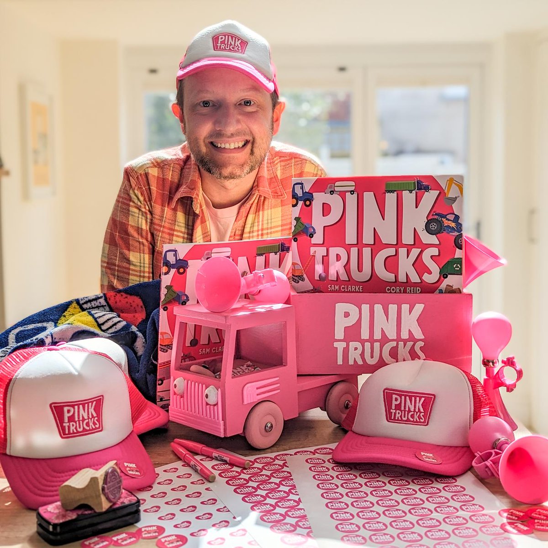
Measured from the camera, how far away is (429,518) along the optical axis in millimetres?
778

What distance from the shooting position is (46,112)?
13.1 ft

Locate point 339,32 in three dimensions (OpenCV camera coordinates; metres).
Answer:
(0.41, -1.49, 4.04)

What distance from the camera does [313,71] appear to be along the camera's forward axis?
4.50m

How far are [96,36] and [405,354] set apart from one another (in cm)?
375

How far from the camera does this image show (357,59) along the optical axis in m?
4.48

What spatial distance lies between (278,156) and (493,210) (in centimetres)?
334

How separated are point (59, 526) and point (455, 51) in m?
4.38

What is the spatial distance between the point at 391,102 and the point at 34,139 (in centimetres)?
238

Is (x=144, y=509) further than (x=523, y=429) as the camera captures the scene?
No

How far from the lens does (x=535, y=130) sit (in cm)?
408

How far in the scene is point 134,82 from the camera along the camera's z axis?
178 inches

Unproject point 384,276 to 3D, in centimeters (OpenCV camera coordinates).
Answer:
(18, 0, 107)

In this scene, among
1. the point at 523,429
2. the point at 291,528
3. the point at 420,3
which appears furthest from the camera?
the point at 420,3

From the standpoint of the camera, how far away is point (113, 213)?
4.36 ft

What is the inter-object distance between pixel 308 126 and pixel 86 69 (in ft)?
5.07

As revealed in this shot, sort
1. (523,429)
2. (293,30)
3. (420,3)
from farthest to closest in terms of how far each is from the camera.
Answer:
(293,30)
(420,3)
(523,429)

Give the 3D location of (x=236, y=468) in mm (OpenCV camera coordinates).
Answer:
(-53, 275, 921)

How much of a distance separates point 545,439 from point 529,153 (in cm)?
370

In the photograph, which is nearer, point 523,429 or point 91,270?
point 523,429

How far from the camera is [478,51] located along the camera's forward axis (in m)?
4.43

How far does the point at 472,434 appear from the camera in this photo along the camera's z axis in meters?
0.88
